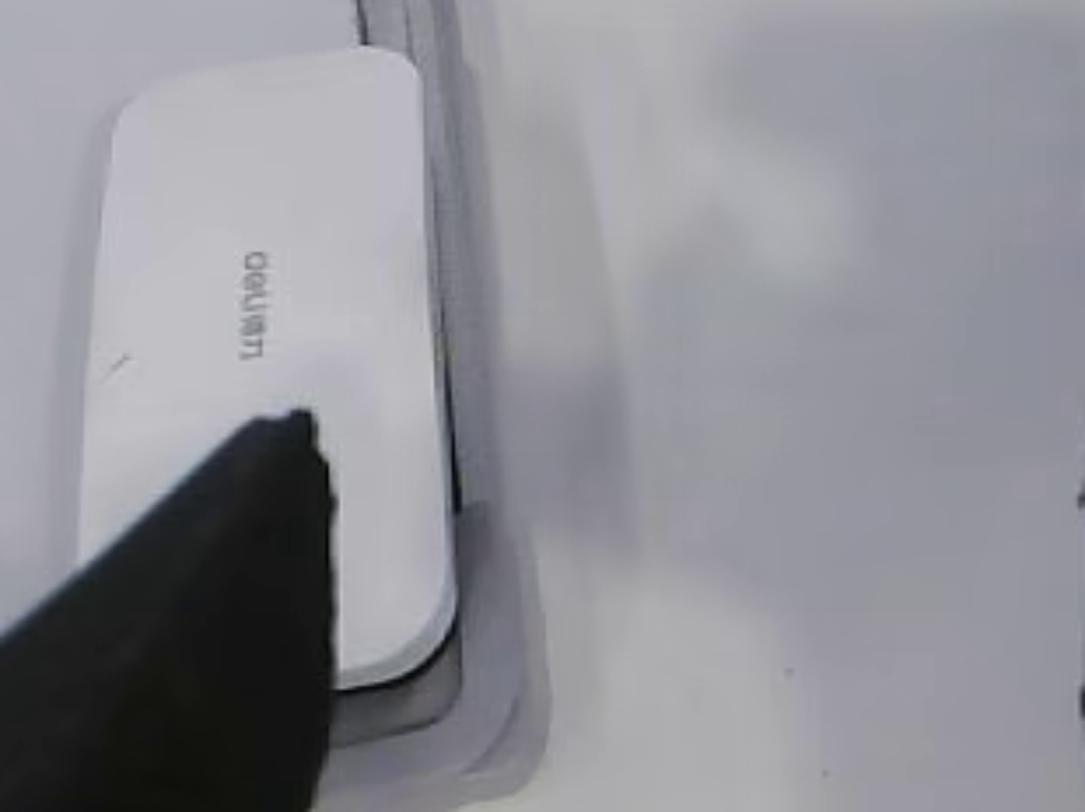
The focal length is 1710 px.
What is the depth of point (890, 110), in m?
0.389
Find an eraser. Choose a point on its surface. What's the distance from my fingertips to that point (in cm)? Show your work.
Where the fingertips would meet: at (702, 517), depth ≈ 12.1 cm
Eraser: at (264, 344), depth ≈ 30.5 cm
Forward = object depth - fingertip depth = 30.5 - 12.1 = 18.4 cm
Right of the fingertips ≈ -7.9 cm
Down from the fingertips ≈ 0.8 cm
Distance = sqrt(forward^2 + right^2 + down^2) = sqrt(18.4^2 + (-7.9)^2 + 0.8^2) = 20.0 cm
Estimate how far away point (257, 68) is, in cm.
36.2
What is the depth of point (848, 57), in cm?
39.8
